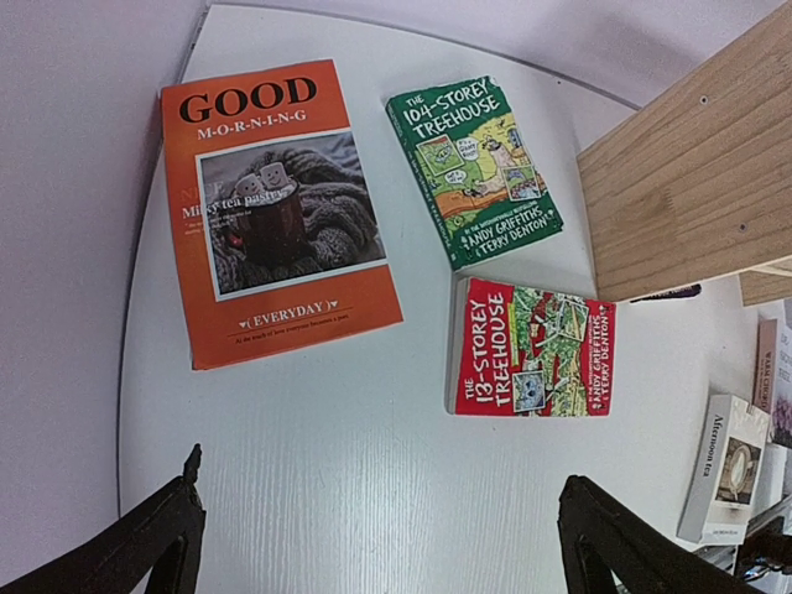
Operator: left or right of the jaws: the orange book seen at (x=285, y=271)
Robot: Left
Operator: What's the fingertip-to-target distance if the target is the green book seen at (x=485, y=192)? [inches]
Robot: Around 14.7 in
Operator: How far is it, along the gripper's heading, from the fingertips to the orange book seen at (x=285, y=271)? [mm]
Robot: Around 249 mm
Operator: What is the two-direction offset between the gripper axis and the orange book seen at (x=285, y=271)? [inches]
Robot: 3.2 in left / 1.7 in down
